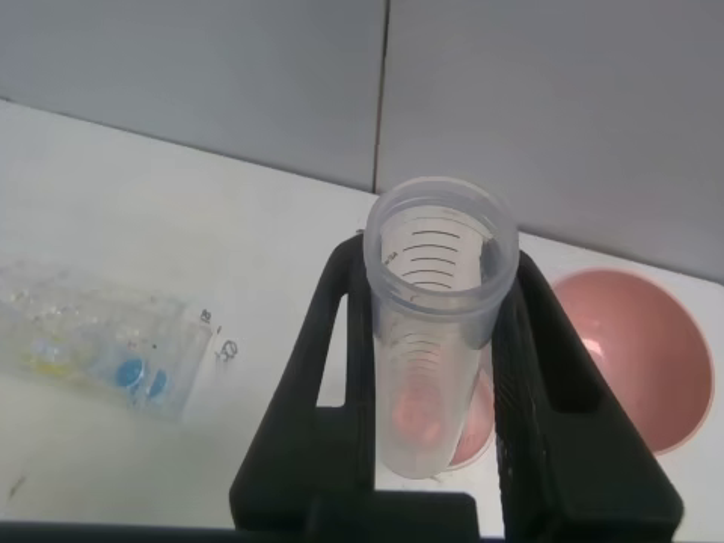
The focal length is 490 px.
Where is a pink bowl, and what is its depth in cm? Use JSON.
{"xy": [635, 326], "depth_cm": 42.6}
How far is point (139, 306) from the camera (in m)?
0.439
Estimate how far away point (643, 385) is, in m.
0.419
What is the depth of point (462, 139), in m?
0.398
